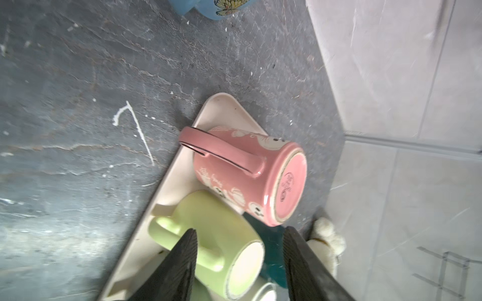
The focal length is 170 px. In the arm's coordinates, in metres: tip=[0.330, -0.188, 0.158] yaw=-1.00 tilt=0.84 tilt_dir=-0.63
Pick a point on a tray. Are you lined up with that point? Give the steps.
Tray: pixel (221, 110)
Spot straight below the gripper: (150, 173)
Offset right in the image ~ 0.100 m
Offset up in the image ~ 0.065 m
Image right, in the arm's axes = (cos(yaw), sin(yaw)) = (cos(-1.00), sin(-1.00)) = (0.540, -0.841)
Image up, in the arm's axes = (-sin(yaw), cos(yaw)) = (0.841, 0.540)
Move = offset right * image right + offset up * image up = 0.100 * (0.540, -0.841) + 0.065 * (0.841, 0.540) = (0.109, -0.049) m
New position = tip + move = (0.330, -0.188) + (0.109, -0.049) = (0.439, -0.237) m
Length of the move = sqrt(0.109**2 + (-0.049)**2) = 0.120 m
Lined up (within 0.02 m)? 0.120 >= 0.02, so no
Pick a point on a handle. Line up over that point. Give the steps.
Handle: pixel (201, 141)
Spot straight below the gripper: (150, 173)
Offset right in the image ~ 0.026 m
Offset up in the image ~ 0.039 m
Image right, in the arm's axes = (cos(yaw), sin(yaw)) = (cos(-1.00), sin(-1.00)) = (0.540, -0.841)
Image up, in the arm's axes = (-sin(yaw), cos(yaw)) = (0.841, 0.540)
Move = offset right * image right + offset up * image up = 0.026 * (0.540, -0.841) + 0.039 * (0.841, 0.540) = (0.047, -0.001) m
New position = tip + move = (0.330, -0.188) + (0.047, -0.001) = (0.377, -0.189) m
Length of the move = sqrt(0.047**2 + (-0.001)**2) = 0.047 m
Lined up already (within 0.02 m)? 0.047 >= 0.02, so no
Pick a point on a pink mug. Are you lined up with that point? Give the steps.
Pink mug: pixel (251, 166)
Spot straight below the gripper: (150, 173)
Offset right in the image ~ 0.052 m
Offset up in the image ~ 0.019 m
Image right, in the arm's axes = (cos(yaw), sin(yaw)) = (cos(-1.00), sin(-1.00)) = (0.540, -0.841)
Image up, in the arm's axes = (-sin(yaw), cos(yaw)) = (0.841, 0.540)
Move = offset right * image right + offset up * image up = 0.052 * (0.540, -0.841) + 0.019 * (0.841, 0.540) = (0.044, -0.033) m
New position = tip + move = (0.330, -0.188) + (0.044, -0.033) = (0.374, -0.221) m
Length of the move = sqrt(0.044**2 + (-0.033)**2) = 0.055 m
Lined up (within 0.02 m)? 0.055 >= 0.02, so no
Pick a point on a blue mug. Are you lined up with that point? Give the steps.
Blue mug: pixel (215, 9)
Spot straight below the gripper: (150, 173)
Offset right in the image ~ 0.072 m
Offset up in the image ~ 0.168 m
Image right, in the arm's axes = (cos(yaw), sin(yaw)) = (cos(-1.00), sin(-1.00)) = (0.540, -0.841)
Image up, in the arm's axes = (-sin(yaw), cos(yaw)) = (0.841, 0.540)
Move = offset right * image right + offset up * image up = 0.072 * (0.540, -0.841) + 0.168 * (0.841, 0.540) = (0.180, 0.030) m
New position = tip + move = (0.330, -0.188) + (0.180, 0.030) = (0.510, -0.158) m
Length of the move = sqrt(0.180**2 + 0.030**2) = 0.182 m
Lined up (within 0.02 m)? 0.182 >= 0.02, so no
